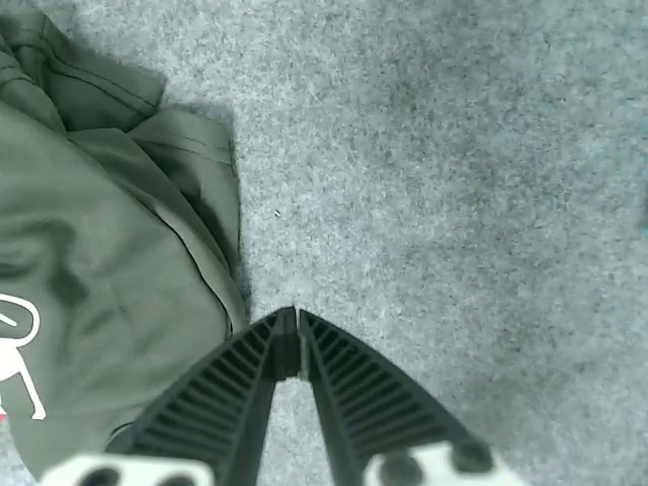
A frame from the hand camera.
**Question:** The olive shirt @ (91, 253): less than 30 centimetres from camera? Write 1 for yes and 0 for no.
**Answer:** 1

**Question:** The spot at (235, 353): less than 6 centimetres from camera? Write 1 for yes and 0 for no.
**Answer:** 0

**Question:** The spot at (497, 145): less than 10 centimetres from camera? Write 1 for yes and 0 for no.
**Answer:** 0

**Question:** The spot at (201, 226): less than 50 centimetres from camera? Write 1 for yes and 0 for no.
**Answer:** 1

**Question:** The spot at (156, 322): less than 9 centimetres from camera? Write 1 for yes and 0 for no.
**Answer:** 0

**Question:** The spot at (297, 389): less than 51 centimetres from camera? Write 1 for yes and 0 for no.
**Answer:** 1

